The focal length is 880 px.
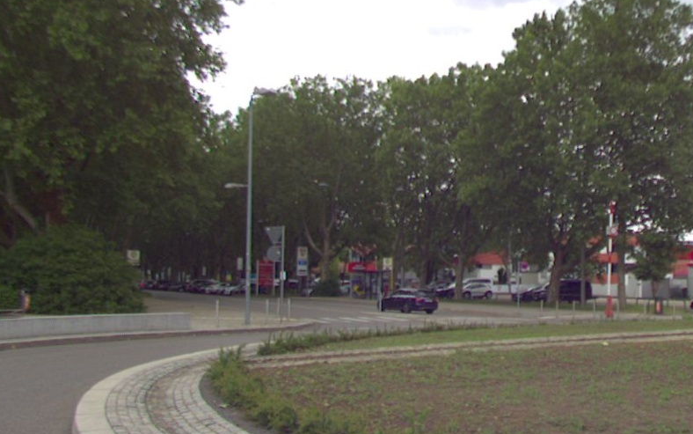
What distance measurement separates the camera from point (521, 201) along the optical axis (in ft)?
192

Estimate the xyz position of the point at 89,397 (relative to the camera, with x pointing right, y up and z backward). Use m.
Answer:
(-3.41, -2.38, -12.43)

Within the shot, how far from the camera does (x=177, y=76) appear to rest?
131ft

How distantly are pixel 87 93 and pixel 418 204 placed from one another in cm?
4020

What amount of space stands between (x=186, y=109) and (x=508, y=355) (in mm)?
32002

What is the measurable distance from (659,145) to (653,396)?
4366cm

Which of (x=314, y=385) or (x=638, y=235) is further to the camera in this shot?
(x=638, y=235)

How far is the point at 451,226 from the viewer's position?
259 feet

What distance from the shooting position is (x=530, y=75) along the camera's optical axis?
189 ft

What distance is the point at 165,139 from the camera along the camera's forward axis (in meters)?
39.5

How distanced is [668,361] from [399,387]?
4.32 meters

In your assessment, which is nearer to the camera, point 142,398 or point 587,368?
point 142,398

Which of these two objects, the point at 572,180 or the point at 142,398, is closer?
the point at 142,398

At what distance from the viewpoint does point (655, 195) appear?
5085 centimetres

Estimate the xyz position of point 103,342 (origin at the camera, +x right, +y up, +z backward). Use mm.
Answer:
(-6668, -3433, -25736)

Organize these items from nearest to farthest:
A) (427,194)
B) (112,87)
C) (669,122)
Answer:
(112,87)
(669,122)
(427,194)

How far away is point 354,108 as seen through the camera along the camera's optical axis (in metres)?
81.0

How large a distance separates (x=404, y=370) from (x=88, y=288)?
2887cm

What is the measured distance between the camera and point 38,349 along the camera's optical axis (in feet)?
77.5

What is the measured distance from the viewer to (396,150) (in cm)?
7289

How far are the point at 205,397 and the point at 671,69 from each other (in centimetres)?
4892

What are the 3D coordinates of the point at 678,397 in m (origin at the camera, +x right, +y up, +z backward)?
(3.46, -1.82, -8.71)

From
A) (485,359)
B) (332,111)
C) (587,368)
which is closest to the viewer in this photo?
(587,368)
